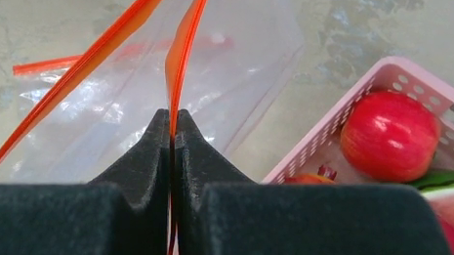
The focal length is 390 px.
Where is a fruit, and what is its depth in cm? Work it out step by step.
Pixel: (389, 137)
Endpoints: (372, 176), (409, 97)
Apparent size = √((409 - 372)² + (176 - 97)²) = 87 px
Physical size ≈ 7.4 cm
Depth = focal length · physical size / apparent size = 390 · 7.4 / 87 = 33.2 cm
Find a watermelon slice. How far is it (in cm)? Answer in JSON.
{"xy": [452, 192], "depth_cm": 29.4}
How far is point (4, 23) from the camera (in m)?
0.558
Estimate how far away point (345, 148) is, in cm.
33.7
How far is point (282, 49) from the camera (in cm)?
44.2
